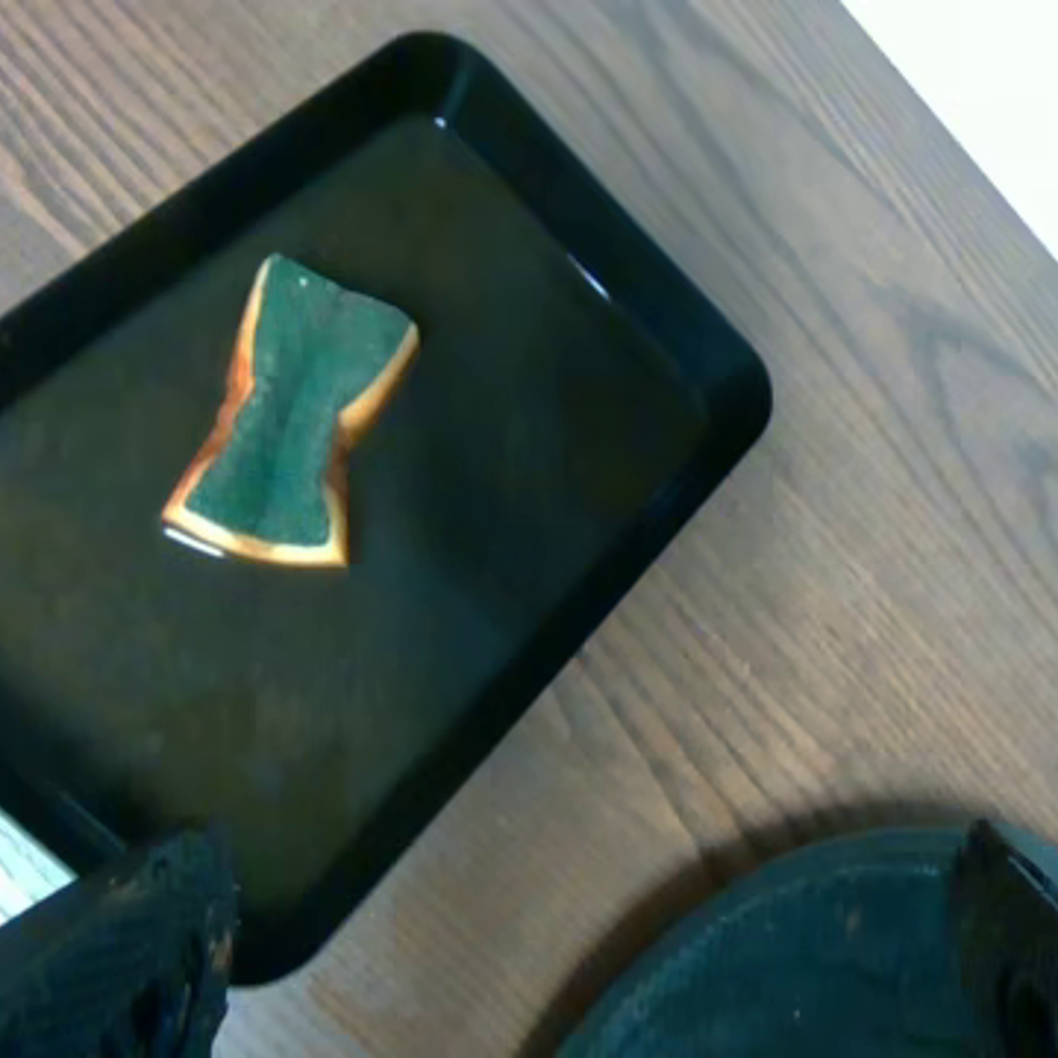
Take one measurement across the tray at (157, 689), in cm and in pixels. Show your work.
Physical size ~ 19.7 cm
Edge pixels: (58, 276), (535, 695)
Apparent size = sqrt((535 - 58)**2 + (695 - 276)**2) = 635 px
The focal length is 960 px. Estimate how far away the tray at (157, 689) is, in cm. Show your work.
Distance = focal length * physical size / apparent size = 960 * 19.7 / 635 = 29.8 cm
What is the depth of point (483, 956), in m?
0.318
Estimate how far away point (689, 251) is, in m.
0.400
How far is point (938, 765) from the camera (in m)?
0.400
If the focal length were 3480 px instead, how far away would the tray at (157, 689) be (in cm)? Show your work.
Distance = focal length * physical size / apparent size = 3480 * 19.7 / 635 = 108.0 cm
